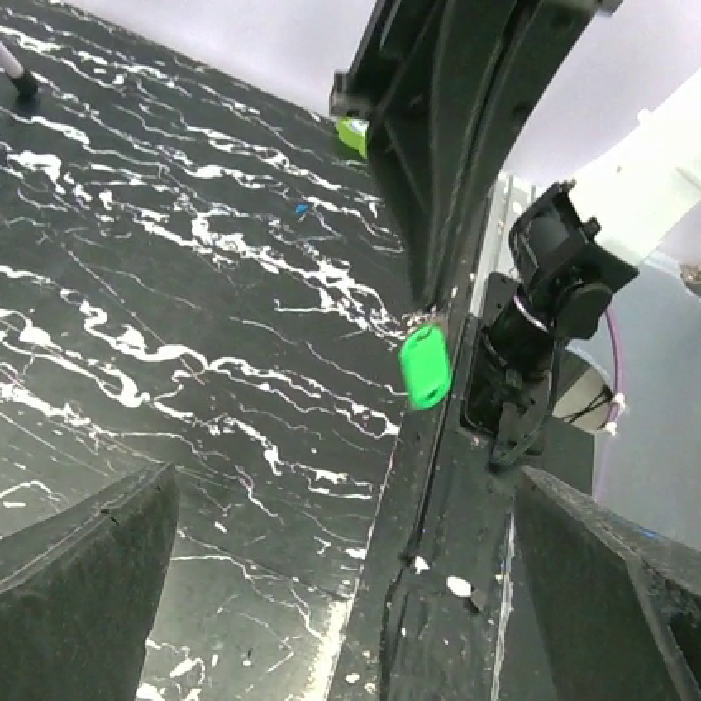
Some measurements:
the green key seen at 422,356 fingertip range: 12.3 centimetres
